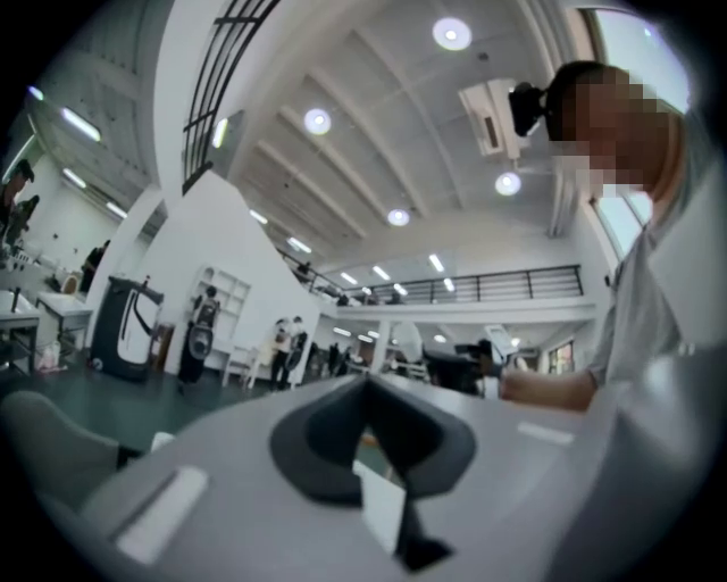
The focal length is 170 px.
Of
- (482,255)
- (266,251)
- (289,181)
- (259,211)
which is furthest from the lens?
(259,211)

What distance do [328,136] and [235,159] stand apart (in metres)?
2.67

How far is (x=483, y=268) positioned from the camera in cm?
401.2

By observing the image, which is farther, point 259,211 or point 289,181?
point 259,211

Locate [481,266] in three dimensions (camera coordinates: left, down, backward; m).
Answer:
(-3.110, -0.669, -4.065)

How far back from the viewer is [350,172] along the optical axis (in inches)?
183.39

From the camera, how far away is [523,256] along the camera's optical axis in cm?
339.2

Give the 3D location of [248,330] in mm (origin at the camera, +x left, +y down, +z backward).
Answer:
(2246, 747, -2894)

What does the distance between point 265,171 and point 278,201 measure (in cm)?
141.0

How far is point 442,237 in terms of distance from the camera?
5.04m

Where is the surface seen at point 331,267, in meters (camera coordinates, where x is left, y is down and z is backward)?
(1.613, -1.137, -8.046)

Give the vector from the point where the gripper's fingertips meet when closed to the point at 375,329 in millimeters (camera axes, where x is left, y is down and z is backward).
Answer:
(-449, 1587, -7234)

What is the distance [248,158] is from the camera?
4.02m

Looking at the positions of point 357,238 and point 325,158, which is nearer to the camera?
point 325,158

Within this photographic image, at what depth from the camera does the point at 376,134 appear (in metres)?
3.48

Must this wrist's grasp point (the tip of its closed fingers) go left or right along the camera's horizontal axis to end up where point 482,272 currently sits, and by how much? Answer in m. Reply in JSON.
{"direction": "right", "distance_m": 3.083}

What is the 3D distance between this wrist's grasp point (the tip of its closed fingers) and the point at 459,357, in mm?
216

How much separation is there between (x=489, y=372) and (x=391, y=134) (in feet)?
17.29

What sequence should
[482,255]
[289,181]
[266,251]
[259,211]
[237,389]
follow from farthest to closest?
1. [259,211]
2. [289,181]
3. [482,255]
4. [266,251]
5. [237,389]

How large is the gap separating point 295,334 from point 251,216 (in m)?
2.72

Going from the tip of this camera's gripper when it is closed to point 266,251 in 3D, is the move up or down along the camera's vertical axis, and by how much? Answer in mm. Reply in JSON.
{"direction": "up", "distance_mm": 906}

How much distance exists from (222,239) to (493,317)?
5780 mm

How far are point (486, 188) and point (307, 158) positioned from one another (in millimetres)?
5495

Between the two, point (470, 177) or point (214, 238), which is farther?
point (470, 177)

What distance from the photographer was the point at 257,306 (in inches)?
121.56

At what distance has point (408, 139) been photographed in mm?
3461

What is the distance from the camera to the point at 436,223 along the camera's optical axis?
5.33 meters
